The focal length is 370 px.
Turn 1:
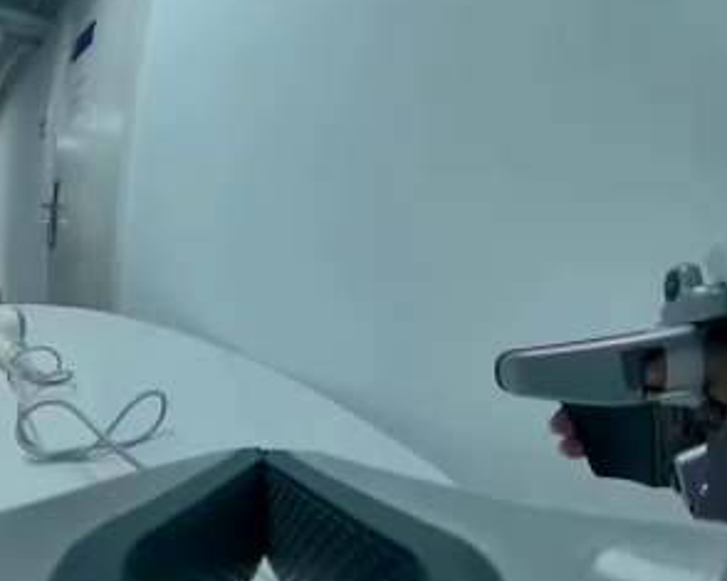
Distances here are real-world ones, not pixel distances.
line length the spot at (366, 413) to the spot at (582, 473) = 279 mm
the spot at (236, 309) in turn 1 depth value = 660 mm
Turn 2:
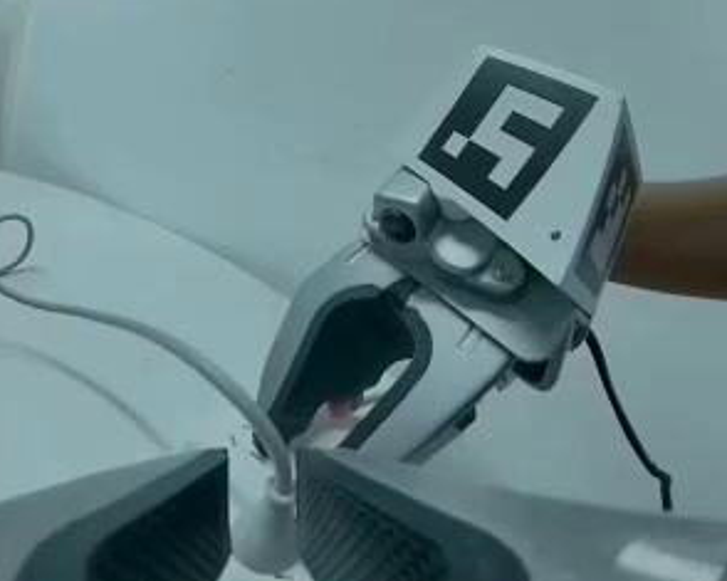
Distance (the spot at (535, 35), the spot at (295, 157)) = 297 mm
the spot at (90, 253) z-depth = 348 mm
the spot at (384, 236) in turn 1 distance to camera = 505 mm
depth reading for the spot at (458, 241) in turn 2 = 150 mm
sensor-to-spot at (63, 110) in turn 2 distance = 531 mm
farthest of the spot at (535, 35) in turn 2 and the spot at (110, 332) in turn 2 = the spot at (535, 35) in turn 2
